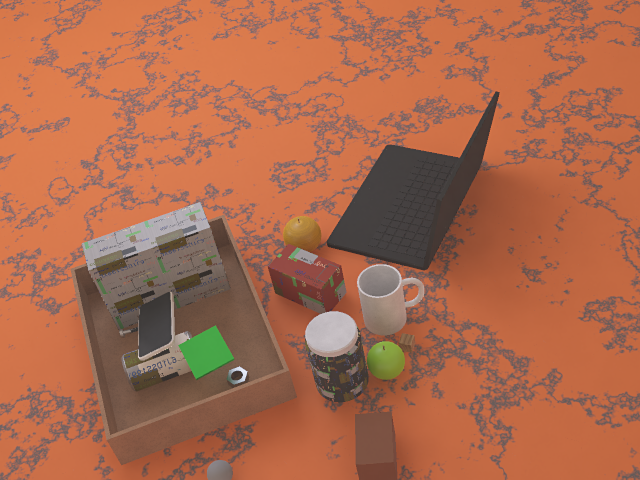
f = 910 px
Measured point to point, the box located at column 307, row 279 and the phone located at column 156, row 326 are 0.27 metres apart.
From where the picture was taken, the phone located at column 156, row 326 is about 1.54 metres away.
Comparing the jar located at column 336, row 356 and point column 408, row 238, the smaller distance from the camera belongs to the jar located at column 336, row 356.
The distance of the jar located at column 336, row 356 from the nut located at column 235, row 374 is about 0.23 metres.
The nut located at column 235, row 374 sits 1.53 metres from the camera.
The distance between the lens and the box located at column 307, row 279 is 1.57 metres.
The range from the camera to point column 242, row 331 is 1.61 metres.
